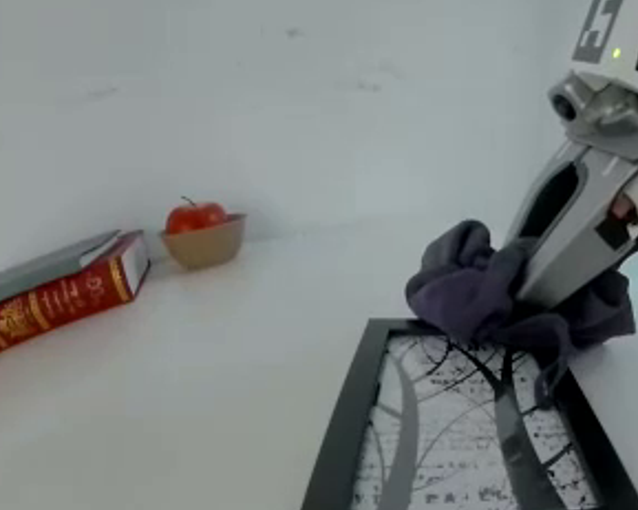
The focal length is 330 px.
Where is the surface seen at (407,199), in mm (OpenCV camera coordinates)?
(163, -111, 655)

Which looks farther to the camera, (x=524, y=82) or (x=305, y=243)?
(x=524, y=82)

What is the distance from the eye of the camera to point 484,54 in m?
0.622

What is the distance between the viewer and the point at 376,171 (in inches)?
24.84

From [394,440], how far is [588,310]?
12.7cm

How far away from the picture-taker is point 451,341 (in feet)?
0.598

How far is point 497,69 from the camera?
63.3 centimetres

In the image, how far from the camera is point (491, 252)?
18.4cm

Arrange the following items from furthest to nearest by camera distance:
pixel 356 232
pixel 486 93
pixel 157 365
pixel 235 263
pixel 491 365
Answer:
pixel 486 93 → pixel 356 232 → pixel 235 263 → pixel 157 365 → pixel 491 365

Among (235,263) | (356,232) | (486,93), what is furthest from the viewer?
(486,93)

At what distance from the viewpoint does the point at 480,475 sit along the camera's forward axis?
0.089 meters

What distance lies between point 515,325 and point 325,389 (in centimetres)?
11.2

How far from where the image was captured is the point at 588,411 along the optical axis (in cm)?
9.8

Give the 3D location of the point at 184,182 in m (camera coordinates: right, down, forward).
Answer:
(-0.207, -0.114, 0.560)

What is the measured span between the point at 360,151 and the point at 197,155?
26.2 cm

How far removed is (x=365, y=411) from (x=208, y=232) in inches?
14.03

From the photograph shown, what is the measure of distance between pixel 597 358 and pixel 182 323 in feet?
1.066

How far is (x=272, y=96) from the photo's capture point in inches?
22.31

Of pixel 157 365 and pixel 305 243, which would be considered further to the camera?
pixel 305 243

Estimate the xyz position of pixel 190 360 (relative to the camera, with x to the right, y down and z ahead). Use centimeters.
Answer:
(-9.1, 6.7, 23.6)

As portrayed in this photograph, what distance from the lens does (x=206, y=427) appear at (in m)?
0.164

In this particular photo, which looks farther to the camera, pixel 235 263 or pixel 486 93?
pixel 486 93

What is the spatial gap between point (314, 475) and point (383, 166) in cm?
59.0
